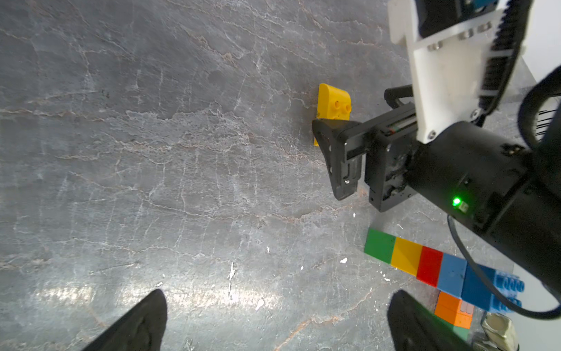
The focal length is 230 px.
(1) From the camera, how far is point x=68, y=335? Roughly is fine. Reply in plain English.
Solution: The camera is separated from point x=68, y=335 by 16 cm.
(2) Figure out the depth difference between point x=383, y=316 and the closer point x=58, y=246
Roughly is fine. Reply in plain English.
Solution: The front-to-back separation from point x=58, y=246 back to point x=383, y=316 is 19 cm.
(3) Camera distance of point x=443, y=233? Roughly is fine. Reply in plain English.
Solution: The depth at point x=443, y=233 is 42 cm.
(4) whats closer to the camera point x=328, y=114 or point x=137, y=299
Reply in plain English.
Solution: When point x=328, y=114 and point x=137, y=299 are compared by distance to the camera, the closer is point x=137, y=299.
(5) Compute the depth of point x=146, y=41 in camera coordinates. Roughly is fine. Reply in plain English.
Solution: The depth at point x=146, y=41 is 17 cm.
